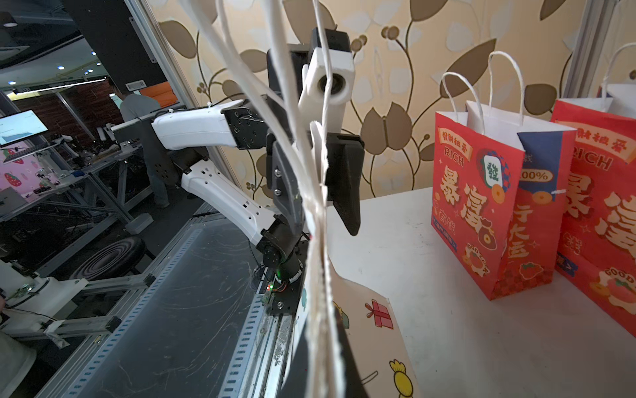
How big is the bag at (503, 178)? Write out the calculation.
Real size ≈ 29.0 cm
Opposite edges: (498, 297), (506, 111)
Size in pixels = sqrt((506 - 498)^2 + (297 - 111)^2) = 186 px
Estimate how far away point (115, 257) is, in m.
1.211
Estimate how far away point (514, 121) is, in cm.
31.8
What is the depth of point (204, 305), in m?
0.563
